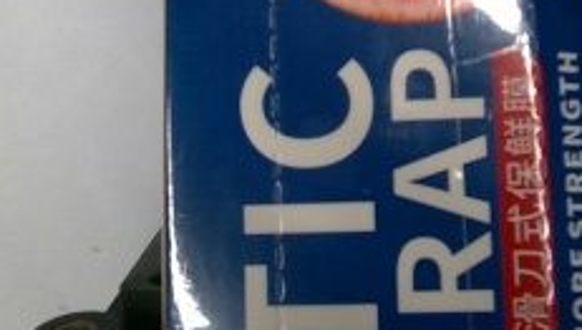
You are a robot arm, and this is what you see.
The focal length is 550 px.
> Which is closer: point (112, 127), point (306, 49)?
point (306, 49)
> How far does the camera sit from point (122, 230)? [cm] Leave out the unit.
11.8
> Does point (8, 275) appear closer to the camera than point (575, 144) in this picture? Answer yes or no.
no
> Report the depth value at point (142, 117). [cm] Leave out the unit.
12.0
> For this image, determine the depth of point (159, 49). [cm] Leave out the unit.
12.2
